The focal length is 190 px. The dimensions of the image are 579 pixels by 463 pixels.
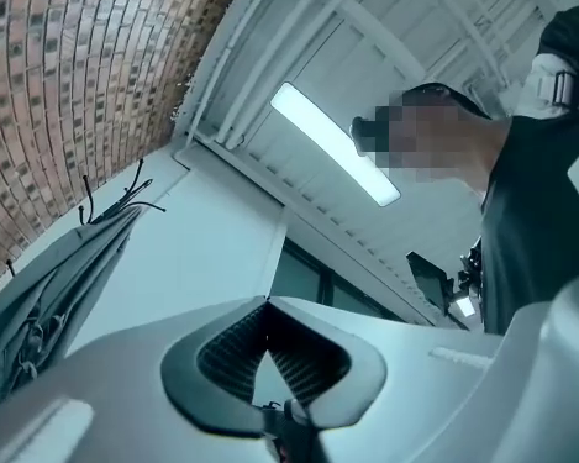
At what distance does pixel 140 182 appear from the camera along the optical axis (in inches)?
41.88

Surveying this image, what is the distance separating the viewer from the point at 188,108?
1250 millimetres

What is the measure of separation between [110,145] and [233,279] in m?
1.182

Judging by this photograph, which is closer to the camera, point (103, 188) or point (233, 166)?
point (103, 188)

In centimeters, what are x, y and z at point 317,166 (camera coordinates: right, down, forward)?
(30.7, -67.7, 185.9)

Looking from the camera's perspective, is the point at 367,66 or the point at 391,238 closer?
the point at 367,66

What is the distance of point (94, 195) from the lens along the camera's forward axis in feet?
2.594

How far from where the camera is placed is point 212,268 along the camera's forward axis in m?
1.185

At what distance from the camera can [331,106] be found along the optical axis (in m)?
1.430

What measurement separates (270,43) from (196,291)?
174.9 centimetres

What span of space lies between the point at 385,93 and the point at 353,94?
28.5 cm

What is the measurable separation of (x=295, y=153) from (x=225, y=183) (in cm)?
77.8

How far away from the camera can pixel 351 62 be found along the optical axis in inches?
44.91

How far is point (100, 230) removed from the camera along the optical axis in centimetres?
39.8

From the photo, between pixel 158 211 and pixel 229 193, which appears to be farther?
pixel 229 193

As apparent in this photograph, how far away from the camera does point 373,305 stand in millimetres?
2886

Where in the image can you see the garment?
(43, 303)

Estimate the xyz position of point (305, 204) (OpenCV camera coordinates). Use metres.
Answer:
(0.187, -0.310, 2.114)
